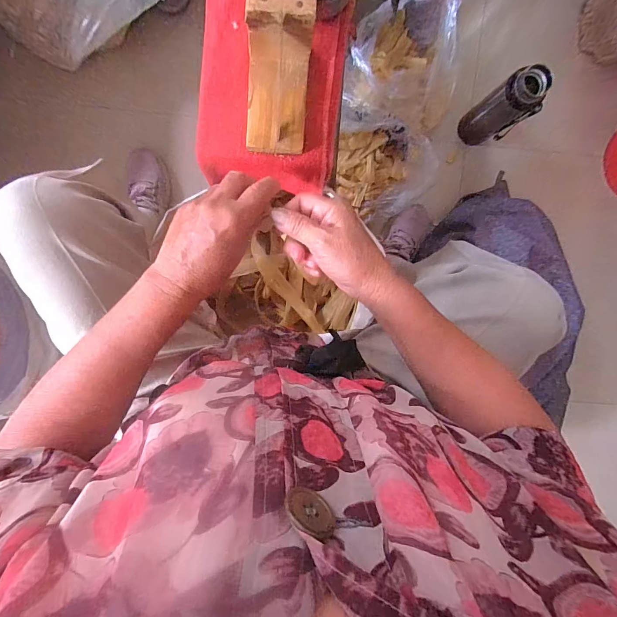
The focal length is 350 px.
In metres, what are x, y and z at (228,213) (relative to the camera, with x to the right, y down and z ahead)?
(-0.068, -0.080, 0.293)

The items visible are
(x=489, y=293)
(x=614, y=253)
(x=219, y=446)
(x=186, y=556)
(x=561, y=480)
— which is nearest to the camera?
(x=186, y=556)

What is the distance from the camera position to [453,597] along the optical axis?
15.4cm

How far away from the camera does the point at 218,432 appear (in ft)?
0.700

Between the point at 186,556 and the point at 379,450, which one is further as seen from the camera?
the point at 379,450

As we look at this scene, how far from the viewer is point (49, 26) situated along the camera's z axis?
59.2 cm

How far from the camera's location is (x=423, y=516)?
0.616ft

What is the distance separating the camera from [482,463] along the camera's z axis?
0.262 m

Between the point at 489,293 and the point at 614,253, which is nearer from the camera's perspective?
the point at 489,293

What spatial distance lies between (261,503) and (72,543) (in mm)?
95

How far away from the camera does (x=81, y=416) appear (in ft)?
0.913

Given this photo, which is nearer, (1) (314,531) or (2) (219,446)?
(1) (314,531)

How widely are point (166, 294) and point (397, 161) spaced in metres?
0.622

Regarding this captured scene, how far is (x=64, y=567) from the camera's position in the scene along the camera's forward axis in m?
0.157

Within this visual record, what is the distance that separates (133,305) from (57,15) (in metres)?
0.624

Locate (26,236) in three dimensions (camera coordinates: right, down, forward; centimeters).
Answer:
(-27.8, -7.1, 33.4)

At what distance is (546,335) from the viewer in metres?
0.385

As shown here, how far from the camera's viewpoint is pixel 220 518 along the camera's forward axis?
17.1 cm

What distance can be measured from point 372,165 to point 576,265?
0.817m

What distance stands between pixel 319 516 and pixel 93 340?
0.236m

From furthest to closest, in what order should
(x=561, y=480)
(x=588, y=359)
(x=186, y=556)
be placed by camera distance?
(x=588, y=359)
(x=561, y=480)
(x=186, y=556)

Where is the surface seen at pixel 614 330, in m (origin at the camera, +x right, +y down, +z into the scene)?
(0.889, 0.066, 1.048)

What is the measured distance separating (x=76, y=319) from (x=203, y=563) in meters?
0.311
